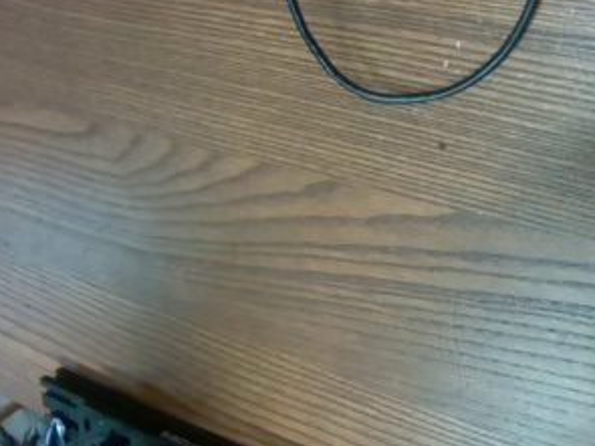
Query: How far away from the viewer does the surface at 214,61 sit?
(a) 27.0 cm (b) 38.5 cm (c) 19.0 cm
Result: b
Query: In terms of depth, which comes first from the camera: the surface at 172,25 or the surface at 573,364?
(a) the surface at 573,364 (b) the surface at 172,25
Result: a
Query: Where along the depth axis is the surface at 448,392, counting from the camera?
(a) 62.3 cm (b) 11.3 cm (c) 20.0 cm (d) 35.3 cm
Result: d
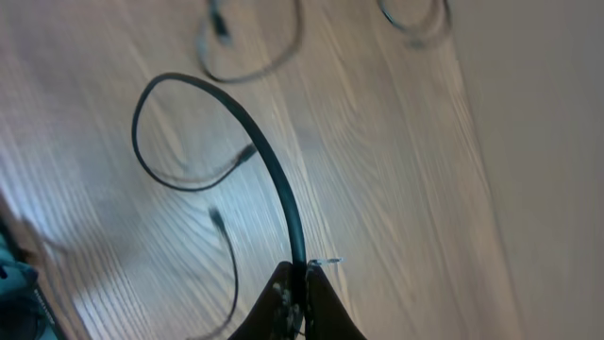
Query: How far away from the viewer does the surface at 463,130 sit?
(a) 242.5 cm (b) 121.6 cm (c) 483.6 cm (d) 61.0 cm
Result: d
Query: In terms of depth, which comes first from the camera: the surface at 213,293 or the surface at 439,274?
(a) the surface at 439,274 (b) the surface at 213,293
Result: b
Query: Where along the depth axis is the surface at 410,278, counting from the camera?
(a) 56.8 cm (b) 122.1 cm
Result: a
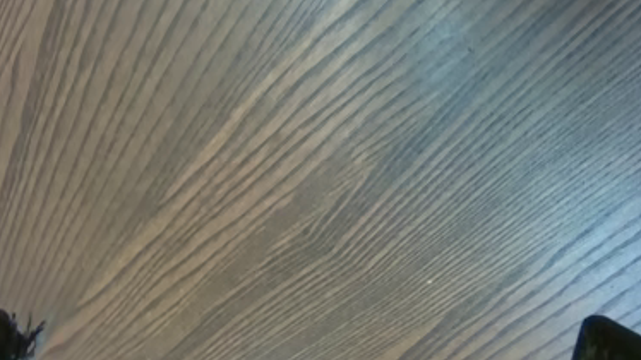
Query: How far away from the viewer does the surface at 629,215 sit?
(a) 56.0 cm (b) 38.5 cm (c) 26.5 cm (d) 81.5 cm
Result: c
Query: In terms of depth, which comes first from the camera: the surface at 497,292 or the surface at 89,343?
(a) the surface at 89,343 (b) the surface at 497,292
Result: b
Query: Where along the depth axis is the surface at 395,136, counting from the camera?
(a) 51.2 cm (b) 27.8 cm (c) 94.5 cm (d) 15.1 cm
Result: b
